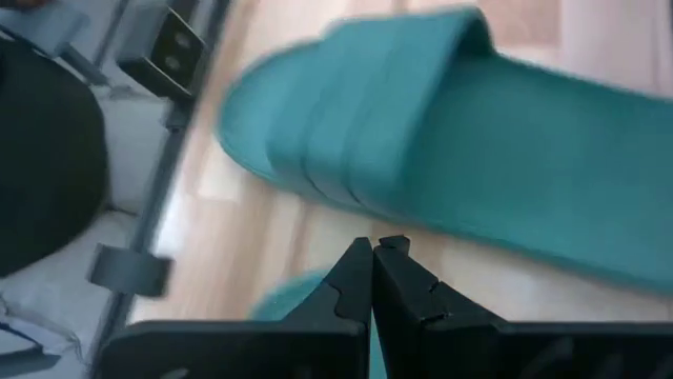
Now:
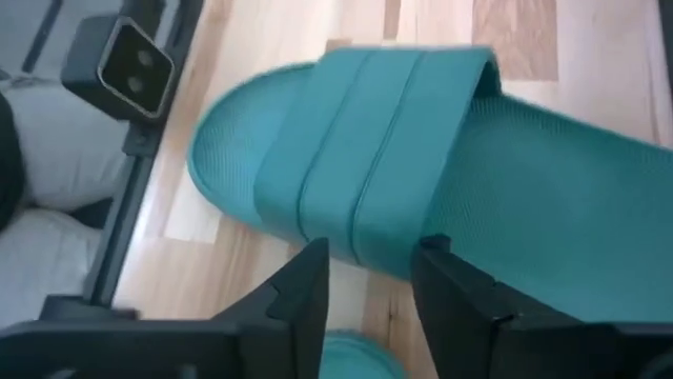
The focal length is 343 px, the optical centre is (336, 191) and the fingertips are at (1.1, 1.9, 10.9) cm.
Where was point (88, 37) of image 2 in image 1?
[140, 24]
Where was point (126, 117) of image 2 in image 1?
[166, 94]
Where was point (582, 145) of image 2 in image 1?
[574, 96]
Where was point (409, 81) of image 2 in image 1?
[393, 44]
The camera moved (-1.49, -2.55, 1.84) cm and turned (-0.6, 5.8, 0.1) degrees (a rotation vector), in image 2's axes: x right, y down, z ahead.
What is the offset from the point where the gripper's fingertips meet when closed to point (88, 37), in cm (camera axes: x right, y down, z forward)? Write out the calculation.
In image 1: (140, 24)
Lens distortion: small
With the camera's turn undone = (140, 24) rotated by (0.6, -5.8, -0.1) degrees = (89, 8)
Parallax in y = 8 - 37 = -29 px
Pixels from centre = 8 - 191 = -183 px
Depth = (focal length × move down - pixels from centre × move ahead) / parallax = (343 × (-2.55) - (-183) × 1.84) / (-29) = (-874.65 - (-336.72)) / (-29) = -537.93 / (-29) = 18.5 cm
Right of the camera ≈ -13.6 cm
Down from the camera ≈ -8.5 cm
Offset = (right, down, depth) - fingertips = (-13.6, -8.5, 18.5) - (1.1, 1.9, 10.9) = (-14.7, -10.4, 7.6) cm
Between the fingers? no
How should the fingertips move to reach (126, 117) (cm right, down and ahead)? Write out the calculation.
In image 1: (166, 94)
Lens distortion: small
With the camera's turn undone = (166, 94) rotated by (0.6, -5.8, -0.1) degrees = (119, 85)
Parallax in y = 85 - 117 = -32 px
Pixels from centre = 85 - 191 = -106 px
Depth = (focal length × move down - pixels from centre × move ahead) / parallax = (343 × (-2.55) - (-106) × 1.84) / (-32) = (-874.65 - (-195.04)) / (-32) = -679.61 / (-32) = 21.2 cm
Right of the camera ≈ -13.1 cm
Down from the camera ≈ -4.7 cm
Offset = (right, down, depth) - fingertips = (-13.1, -4.7, 21.2) - (1.1, 1.9, 10.9) = (-14.2, -6.6, 10.3) cm
Between the fingers? no
